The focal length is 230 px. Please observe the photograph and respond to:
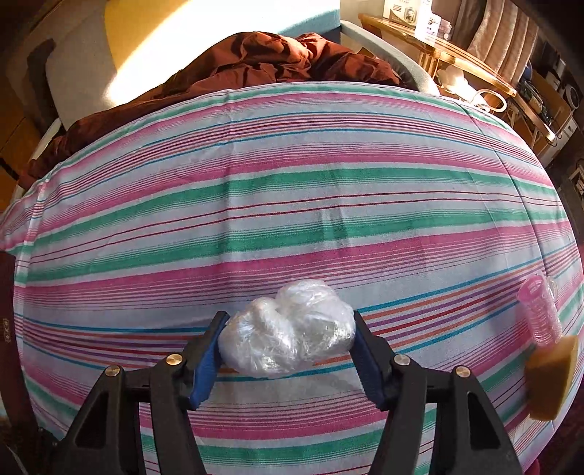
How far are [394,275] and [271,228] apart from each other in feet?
0.28

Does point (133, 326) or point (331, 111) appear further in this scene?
point (331, 111)

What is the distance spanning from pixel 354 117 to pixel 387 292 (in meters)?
0.17

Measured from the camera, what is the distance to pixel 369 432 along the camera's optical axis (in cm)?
9.4

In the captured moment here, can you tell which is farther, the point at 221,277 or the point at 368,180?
the point at 368,180

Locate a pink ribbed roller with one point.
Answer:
(540, 314)

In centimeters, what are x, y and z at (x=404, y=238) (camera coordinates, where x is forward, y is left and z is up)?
(13.7, -7.9, 1.2)

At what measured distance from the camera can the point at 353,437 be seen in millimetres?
94

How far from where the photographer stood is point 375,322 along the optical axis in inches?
4.74

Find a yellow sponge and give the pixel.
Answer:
[551,380]

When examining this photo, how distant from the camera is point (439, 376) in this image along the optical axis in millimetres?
65

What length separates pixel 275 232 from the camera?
0.467 feet

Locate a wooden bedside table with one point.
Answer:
[456, 54]

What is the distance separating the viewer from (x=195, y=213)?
0.494 ft

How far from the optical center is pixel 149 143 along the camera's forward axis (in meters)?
0.18

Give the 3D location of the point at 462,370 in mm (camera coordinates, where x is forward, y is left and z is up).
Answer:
(61, -71, -47)

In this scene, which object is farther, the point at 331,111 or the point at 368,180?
the point at 331,111

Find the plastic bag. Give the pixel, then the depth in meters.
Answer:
(292, 331), 0.089 meters

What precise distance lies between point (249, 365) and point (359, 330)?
5.1 centimetres

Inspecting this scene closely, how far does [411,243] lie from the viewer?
136mm

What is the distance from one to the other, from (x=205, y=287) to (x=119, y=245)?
0.292 ft

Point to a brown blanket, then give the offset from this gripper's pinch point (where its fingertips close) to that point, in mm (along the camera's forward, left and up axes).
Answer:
[256, 69], offset (159, 54, 357)
